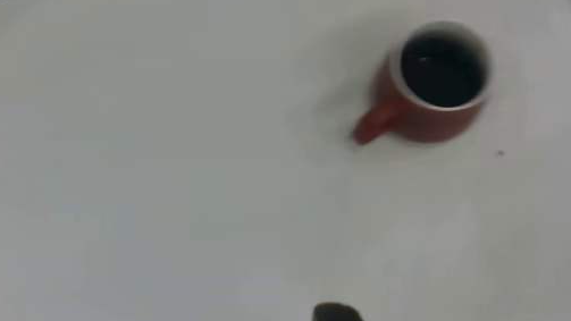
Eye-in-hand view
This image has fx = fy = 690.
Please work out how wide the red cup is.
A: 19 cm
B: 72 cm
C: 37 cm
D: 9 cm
D
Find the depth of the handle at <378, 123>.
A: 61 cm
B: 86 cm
A
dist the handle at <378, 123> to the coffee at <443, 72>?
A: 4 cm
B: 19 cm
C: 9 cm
C
